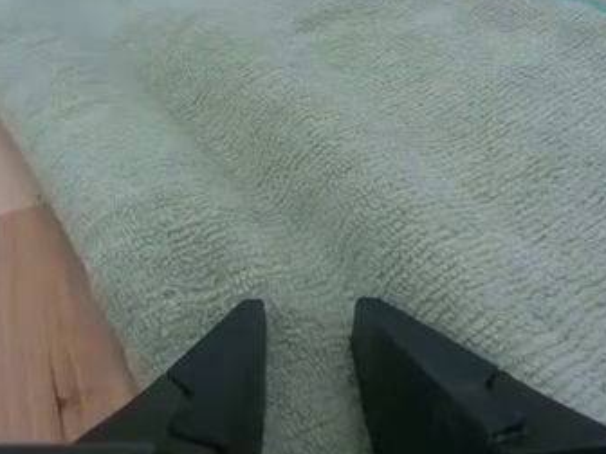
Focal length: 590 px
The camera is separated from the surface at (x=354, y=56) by 18 centimeters.
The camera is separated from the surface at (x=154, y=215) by 13 centimeters.
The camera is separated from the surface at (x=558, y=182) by 14 centimeters.
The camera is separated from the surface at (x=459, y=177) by 14 centimeters.
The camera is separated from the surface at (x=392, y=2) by 20 centimeters.
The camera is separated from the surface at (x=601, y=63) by 17 centimeters.
